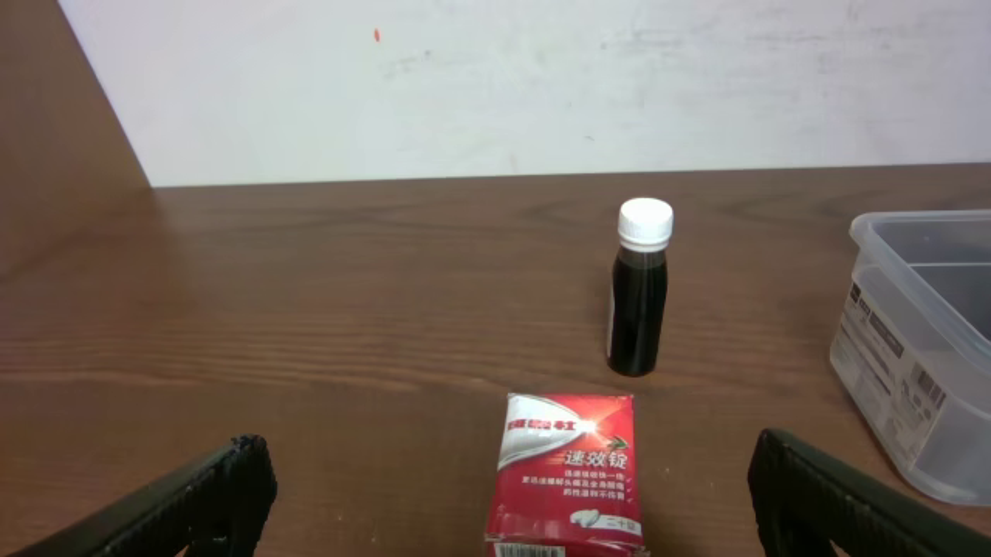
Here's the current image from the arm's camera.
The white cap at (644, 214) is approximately 2.9 cm in width.
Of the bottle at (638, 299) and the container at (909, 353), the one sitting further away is the bottle.
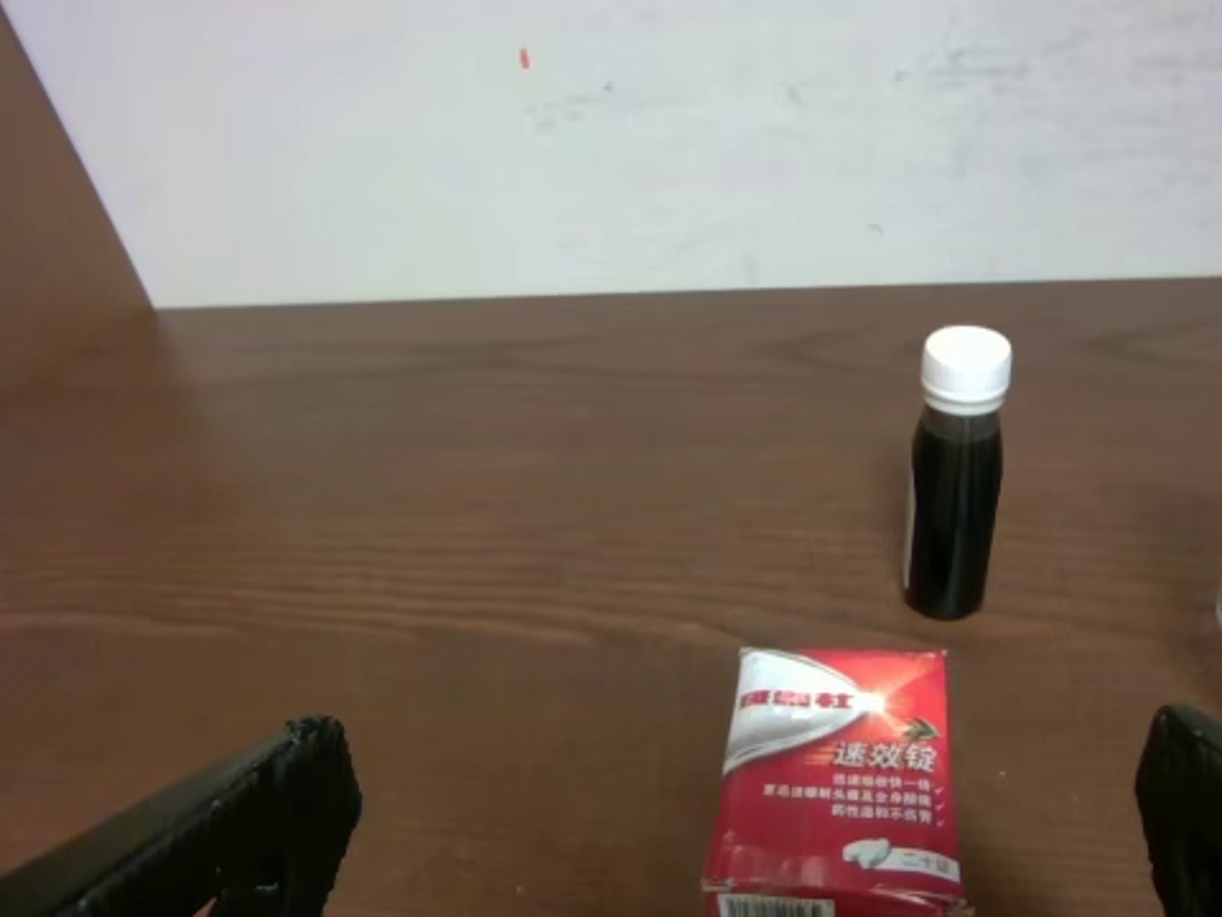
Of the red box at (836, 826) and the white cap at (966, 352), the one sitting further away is the white cap.
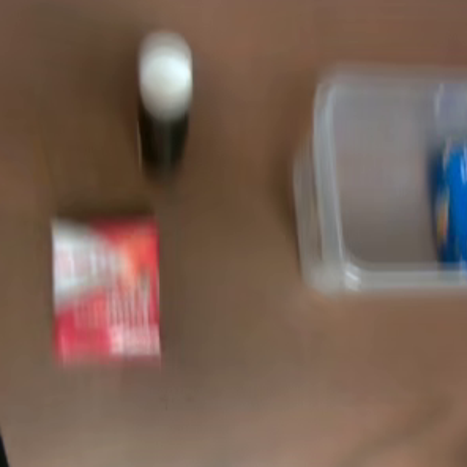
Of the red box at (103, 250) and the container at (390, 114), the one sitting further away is the container.
